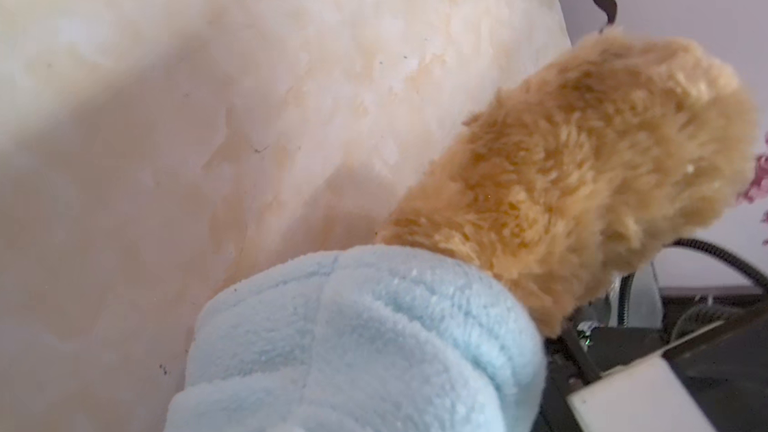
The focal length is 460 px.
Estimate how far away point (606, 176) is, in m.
0.129
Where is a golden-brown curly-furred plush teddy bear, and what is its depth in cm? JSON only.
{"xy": [606, 157], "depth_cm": 12.7}
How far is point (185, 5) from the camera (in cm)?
16.4
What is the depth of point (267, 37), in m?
0.190
